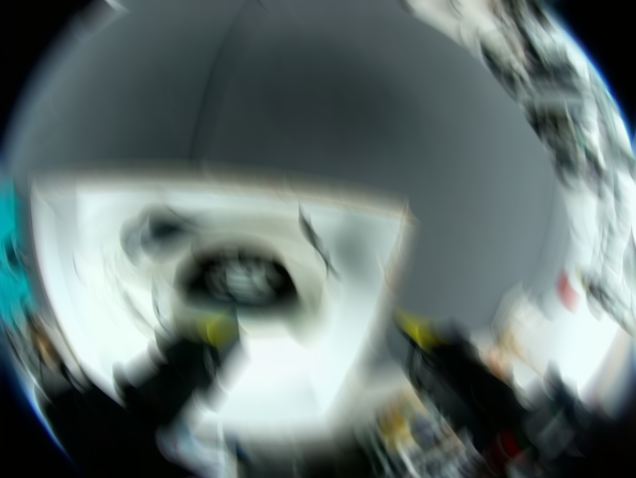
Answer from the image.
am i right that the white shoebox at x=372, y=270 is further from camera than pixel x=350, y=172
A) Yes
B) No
B) No
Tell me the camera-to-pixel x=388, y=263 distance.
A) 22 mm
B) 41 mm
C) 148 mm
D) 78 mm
C) 148 mm
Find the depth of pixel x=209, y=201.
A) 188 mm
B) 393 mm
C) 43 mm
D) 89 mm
A) 188 mm
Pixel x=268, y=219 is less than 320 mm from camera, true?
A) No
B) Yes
B) Yes
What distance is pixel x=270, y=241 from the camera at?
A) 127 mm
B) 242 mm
A) 127 mm
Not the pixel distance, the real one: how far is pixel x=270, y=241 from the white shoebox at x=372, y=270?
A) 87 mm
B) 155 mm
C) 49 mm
A) 87 mm
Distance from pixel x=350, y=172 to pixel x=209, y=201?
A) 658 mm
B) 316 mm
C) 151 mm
C) 151 mm
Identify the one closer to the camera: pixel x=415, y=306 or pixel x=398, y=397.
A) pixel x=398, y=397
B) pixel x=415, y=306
B) pixel x=415, y=306
